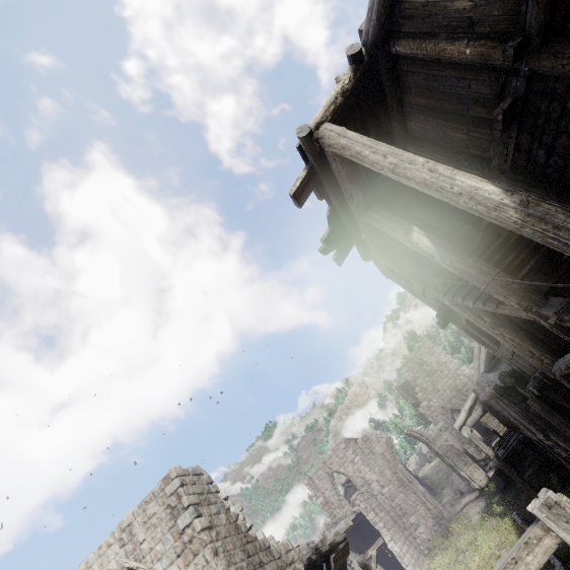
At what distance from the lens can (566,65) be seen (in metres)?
4.28

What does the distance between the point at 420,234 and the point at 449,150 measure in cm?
213

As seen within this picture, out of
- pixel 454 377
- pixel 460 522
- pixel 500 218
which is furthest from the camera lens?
pixel 454 377

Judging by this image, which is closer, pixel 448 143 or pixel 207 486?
pixel 448 143

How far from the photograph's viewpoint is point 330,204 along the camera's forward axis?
8010 mm

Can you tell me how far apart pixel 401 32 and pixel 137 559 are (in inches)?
641

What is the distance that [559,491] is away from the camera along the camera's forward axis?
1597cm

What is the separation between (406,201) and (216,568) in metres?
12.6

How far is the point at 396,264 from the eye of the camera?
9.19m

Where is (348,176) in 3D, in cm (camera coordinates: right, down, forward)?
(129, -218, 662)

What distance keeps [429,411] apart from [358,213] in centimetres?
2874

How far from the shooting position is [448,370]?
101 ft

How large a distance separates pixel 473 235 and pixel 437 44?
191 inches

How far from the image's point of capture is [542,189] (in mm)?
6136

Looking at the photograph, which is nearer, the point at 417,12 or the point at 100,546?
the point at 417,12

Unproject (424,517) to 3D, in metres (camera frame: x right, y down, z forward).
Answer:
(11.88, 19.77, 27.07)

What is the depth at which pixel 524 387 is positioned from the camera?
913 cm

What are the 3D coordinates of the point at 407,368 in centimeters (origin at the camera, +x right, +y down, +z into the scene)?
(1232, 842, 3246)

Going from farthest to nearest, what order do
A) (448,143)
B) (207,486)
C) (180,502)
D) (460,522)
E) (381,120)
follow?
(460,522), (207,486), (180,502), (381,120), (448,143)

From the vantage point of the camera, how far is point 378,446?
30.8 metres

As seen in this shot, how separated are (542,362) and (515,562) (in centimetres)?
522

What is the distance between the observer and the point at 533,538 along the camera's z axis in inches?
117

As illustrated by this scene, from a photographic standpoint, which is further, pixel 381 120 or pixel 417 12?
pixel 381 120
